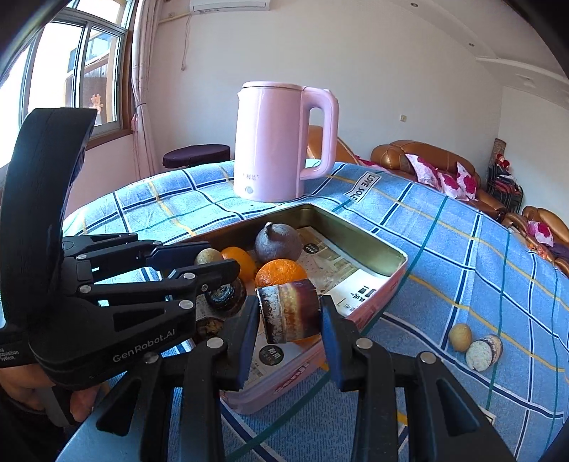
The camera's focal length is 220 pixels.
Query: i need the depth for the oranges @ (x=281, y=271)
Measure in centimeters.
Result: Maybe 18.0 centimeters.
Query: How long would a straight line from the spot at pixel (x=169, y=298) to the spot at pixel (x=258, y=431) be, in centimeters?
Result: Estimated: 10.1 centimeters.
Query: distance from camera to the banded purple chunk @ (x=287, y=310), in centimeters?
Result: Maybe 10.8 centimeters.
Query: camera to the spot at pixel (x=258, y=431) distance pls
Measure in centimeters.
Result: Approximately 10.1 centimeters.
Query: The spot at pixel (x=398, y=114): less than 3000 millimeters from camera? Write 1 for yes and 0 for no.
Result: 1
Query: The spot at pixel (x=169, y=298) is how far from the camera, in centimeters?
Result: Approximately 10.2 centimeters.
